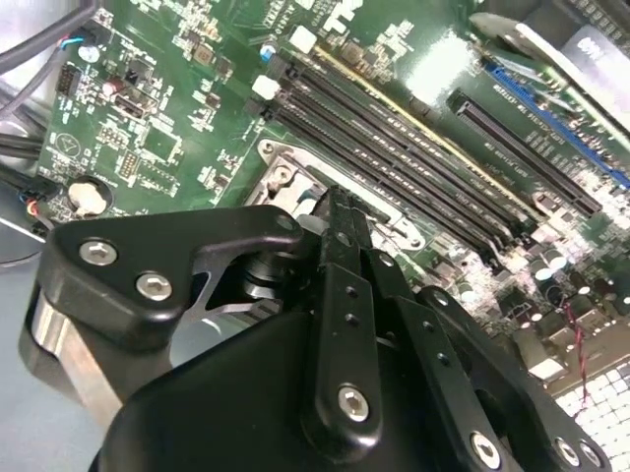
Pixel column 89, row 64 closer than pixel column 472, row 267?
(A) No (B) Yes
(B) Yes
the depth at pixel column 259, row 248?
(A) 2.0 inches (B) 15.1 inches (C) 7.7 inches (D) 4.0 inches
(D) 4.0 inches
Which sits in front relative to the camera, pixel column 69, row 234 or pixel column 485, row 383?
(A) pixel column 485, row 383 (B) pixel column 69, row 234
(B) pixel column 69, row 234
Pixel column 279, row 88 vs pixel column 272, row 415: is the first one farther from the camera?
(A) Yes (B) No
(A) Yes
